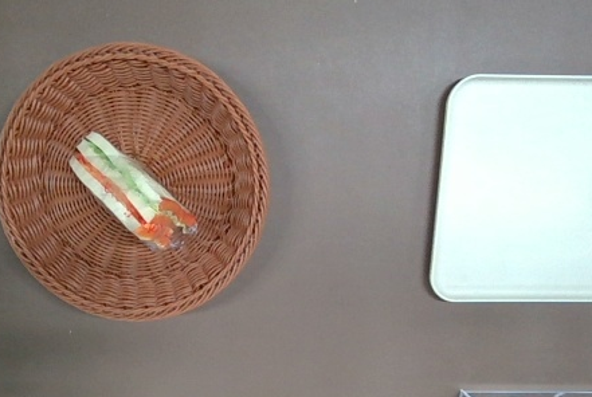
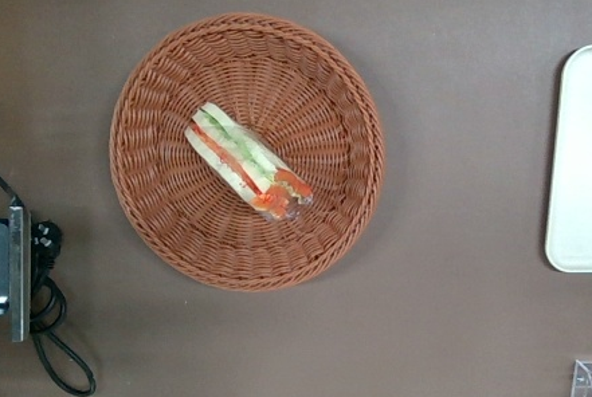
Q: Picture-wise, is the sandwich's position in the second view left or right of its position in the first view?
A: Right
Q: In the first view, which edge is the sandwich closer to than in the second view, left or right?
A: Left
